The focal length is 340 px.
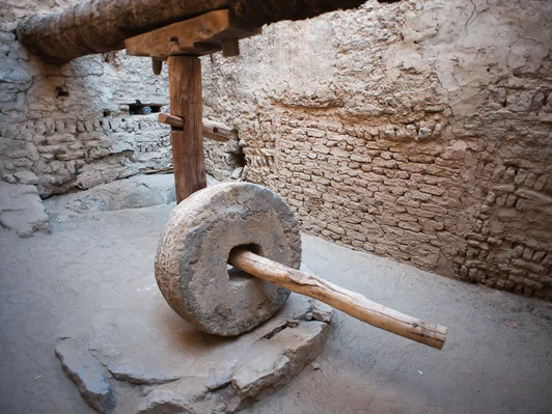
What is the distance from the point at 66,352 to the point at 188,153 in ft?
7.14

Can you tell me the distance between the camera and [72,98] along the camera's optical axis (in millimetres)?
5514

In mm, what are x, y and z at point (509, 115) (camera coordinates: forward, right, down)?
(3365, 2359, -920)

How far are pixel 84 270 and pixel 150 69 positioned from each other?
13.3ft

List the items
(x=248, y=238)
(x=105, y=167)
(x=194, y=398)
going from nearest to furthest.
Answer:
(x=194, y=398), (x=248, y=238), (x=105, y=167)

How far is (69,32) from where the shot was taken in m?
4.30

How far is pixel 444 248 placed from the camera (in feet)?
13.5

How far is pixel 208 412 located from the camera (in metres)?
2.32

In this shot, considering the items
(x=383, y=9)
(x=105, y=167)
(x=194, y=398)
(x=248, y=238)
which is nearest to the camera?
(x=194, y=398)

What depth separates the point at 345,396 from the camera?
8.62 feet

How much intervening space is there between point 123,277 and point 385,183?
10.8 ft

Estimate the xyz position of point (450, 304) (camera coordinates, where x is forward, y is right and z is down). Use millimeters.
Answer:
(3702, 1927, 1073)

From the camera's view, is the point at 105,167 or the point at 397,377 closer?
the point at 397,377

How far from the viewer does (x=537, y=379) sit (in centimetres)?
276

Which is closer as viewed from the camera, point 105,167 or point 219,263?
point 219,263

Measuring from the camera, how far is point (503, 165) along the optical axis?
3518mm

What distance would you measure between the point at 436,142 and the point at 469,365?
7.69 ft

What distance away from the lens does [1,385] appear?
2.51 meters

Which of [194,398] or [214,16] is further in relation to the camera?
[214,16]

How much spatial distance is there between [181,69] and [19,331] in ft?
9.28

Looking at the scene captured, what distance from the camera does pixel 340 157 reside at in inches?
188

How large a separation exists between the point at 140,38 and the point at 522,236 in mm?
4541

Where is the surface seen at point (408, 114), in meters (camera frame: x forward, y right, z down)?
(4.03, 1.58, -1.10)
